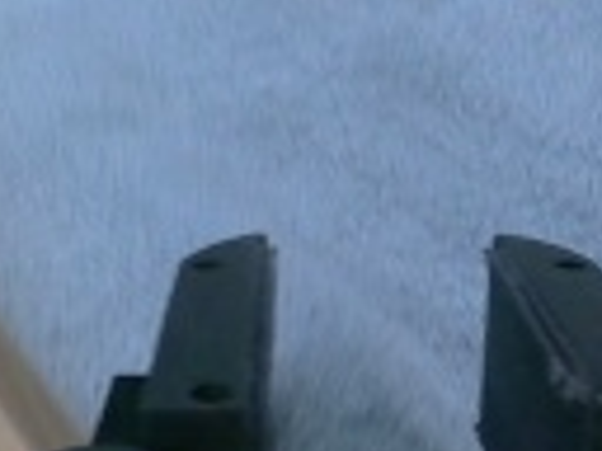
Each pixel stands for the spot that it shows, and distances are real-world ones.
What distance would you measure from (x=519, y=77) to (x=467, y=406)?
0.083 m

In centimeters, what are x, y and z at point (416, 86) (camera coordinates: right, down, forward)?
(2.3, -2.8, 20.9)

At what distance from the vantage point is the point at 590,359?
8.0 cm

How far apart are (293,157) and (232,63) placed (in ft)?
0.125

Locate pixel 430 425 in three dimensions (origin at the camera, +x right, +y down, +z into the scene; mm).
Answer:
(18, 28, 140)

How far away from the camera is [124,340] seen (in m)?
0.181

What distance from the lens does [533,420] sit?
0.085m

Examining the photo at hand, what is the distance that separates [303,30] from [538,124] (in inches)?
2.54

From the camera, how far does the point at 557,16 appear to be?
0.687ft

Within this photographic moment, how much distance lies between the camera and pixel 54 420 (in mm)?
194

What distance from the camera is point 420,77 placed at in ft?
0.692

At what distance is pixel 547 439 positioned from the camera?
8.2 centimetres

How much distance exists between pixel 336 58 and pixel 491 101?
0.039 meters

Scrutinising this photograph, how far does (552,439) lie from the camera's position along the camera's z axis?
0.265 ft

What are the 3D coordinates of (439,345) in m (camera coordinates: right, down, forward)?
(0.022, 0.019, 0.161)

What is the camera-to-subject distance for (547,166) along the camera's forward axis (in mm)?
185
